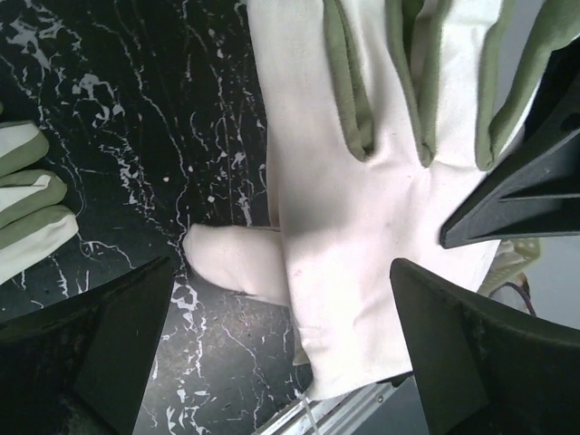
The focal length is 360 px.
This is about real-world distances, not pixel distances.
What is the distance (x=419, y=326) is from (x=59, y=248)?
286 millimetres

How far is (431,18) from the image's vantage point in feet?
0.468

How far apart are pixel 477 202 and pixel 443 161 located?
3.3 centimetres

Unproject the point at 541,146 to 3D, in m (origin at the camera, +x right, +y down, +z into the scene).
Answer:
(0.125, -0.036, 0.170)

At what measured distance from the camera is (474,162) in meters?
0.171

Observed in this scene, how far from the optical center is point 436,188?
6.89 inches

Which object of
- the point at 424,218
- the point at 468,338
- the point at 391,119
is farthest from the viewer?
the point at 424,218

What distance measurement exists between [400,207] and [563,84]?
97 mm

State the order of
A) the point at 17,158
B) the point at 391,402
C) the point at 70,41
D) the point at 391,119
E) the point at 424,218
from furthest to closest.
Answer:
the point at 391,402 → the point at 70,41 → the point at 17,158 → the point at 424,218 → the point at 391,119

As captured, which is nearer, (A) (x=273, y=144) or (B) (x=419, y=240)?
(A) (x=273, y=144)

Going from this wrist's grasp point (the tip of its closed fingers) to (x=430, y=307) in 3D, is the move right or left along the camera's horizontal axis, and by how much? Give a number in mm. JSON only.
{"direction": "right", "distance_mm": 46}

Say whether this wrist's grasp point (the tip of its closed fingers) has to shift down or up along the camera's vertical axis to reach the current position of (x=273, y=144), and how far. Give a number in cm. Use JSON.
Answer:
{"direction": "up", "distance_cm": 5.4}

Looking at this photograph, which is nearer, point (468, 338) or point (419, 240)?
point (468, 338)

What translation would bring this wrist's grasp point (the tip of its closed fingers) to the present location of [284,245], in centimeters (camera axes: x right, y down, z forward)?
(0.1, -0.6, 3.5)

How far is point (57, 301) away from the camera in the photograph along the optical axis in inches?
11.34

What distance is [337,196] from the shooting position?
0.557 ft

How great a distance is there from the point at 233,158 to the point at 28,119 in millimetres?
180

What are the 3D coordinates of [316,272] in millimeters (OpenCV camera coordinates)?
(18, 27, 187)

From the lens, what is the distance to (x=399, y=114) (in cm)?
15.4

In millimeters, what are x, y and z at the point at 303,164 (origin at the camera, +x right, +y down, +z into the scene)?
(9, -26, 163)

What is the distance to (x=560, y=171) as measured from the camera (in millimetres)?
183

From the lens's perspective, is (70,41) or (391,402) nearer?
(70,41)

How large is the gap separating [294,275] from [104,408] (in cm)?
10.8

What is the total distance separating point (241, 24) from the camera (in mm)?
386

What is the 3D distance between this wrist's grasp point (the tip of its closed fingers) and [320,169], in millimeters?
48

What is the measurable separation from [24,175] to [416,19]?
285 mm

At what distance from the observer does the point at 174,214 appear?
343 mm
